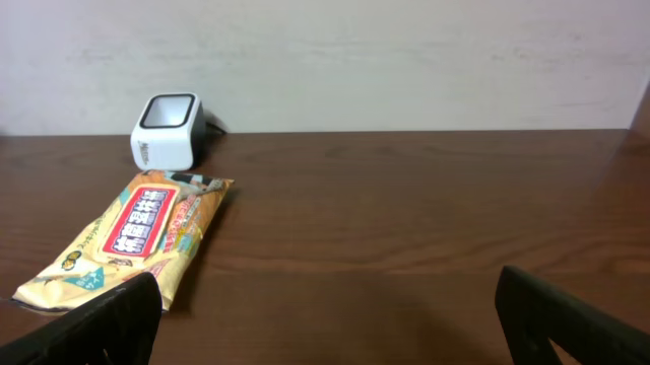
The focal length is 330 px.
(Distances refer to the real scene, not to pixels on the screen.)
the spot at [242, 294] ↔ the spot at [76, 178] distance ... 364 mm
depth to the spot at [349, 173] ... 478 mm
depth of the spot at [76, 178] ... 486 mm
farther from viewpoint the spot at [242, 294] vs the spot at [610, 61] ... the spot at [610, 61]
